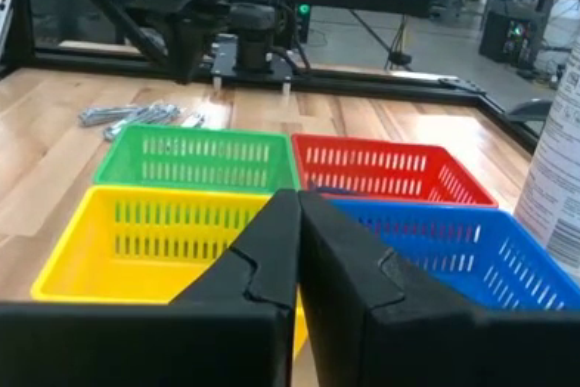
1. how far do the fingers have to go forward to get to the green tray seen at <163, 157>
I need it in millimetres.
311 mm
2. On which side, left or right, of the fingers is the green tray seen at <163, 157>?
left
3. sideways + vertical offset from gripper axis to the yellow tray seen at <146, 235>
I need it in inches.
left by 3.6 in and down by 5.4 in
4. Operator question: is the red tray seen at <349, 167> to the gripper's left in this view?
no
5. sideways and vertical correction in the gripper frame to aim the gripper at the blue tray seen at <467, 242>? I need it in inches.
right by 5.7 in and down by 6.0 in
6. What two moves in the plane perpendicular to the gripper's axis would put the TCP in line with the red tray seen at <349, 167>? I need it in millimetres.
right by 75 mm and down by 142 mm
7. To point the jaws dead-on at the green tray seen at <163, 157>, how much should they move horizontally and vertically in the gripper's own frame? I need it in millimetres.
left by 100 mm and down by 128 mm
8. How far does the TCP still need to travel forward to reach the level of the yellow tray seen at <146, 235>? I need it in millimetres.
197 mm
